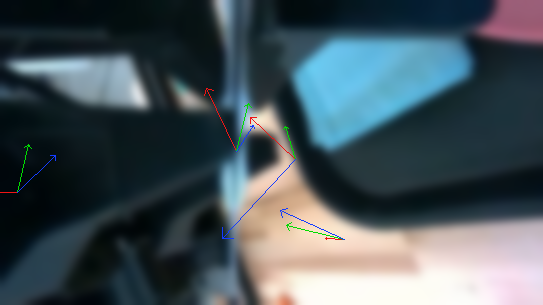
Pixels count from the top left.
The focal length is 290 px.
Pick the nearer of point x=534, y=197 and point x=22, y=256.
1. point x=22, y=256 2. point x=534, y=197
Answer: 1
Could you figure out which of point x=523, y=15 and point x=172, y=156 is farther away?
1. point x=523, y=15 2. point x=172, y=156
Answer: 1
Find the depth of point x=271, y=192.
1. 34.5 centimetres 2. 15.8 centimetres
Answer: 1
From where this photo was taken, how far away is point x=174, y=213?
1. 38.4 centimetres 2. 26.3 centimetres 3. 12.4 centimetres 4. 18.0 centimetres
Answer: 3
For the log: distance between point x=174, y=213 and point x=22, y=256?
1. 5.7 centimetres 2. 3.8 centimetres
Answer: 1
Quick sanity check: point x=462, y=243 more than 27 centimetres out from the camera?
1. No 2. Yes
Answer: 1
